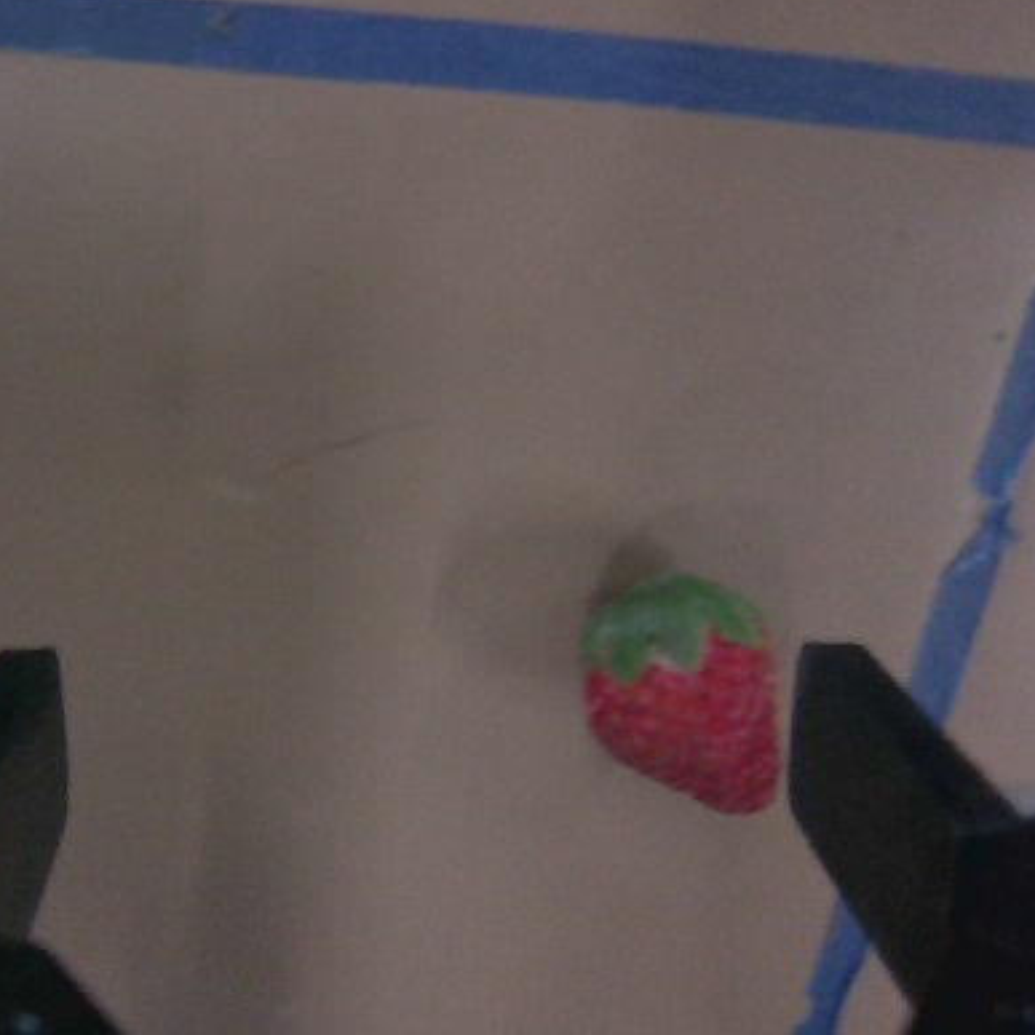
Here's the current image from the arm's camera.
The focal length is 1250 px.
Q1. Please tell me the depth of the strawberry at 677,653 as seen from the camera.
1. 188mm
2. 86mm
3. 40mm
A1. 1.

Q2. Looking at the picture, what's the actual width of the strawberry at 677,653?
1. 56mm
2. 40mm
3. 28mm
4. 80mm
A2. 3.

